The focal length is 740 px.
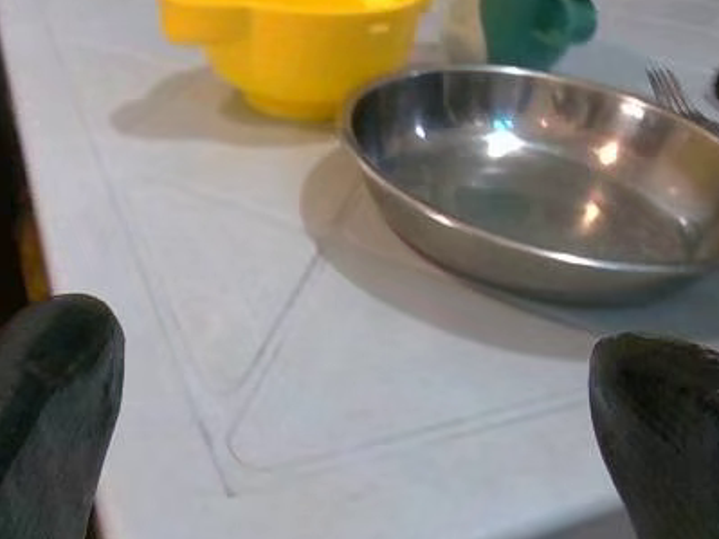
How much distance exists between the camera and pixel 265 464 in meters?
0.173

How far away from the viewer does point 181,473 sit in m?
0.168

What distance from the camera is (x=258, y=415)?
18.6 centimetres

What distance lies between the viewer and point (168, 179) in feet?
0.938

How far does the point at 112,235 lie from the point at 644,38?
1.360 feet

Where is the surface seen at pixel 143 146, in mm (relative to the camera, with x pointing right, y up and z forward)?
(-92, 52, 308)

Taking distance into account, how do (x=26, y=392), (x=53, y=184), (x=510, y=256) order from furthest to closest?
1. (x=53, y=184)
2. (x=510, y=256)
3. (x=26, y=392)

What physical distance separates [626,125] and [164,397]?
0.233 meters

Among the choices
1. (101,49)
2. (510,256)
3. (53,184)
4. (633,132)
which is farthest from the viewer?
(101,49)

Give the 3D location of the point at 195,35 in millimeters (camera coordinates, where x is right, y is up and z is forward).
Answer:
(-70, 100, 313)

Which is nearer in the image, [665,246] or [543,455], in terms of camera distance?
[543,455]

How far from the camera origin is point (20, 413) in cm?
6.6

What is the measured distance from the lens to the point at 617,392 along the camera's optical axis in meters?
0.096

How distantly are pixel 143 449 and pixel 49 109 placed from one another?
0.218 metres

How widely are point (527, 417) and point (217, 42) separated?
208mm

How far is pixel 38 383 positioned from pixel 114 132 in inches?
10.51

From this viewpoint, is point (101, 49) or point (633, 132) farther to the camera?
point (101, 49)

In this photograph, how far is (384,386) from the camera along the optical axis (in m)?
0.202

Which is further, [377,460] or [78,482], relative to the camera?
[377,460]

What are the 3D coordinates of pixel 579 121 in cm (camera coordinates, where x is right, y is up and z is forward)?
(9.5, 6.4, 33.0)

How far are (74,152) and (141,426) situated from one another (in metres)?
0.161

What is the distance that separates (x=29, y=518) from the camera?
0.215ft

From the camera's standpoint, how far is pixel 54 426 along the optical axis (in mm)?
71
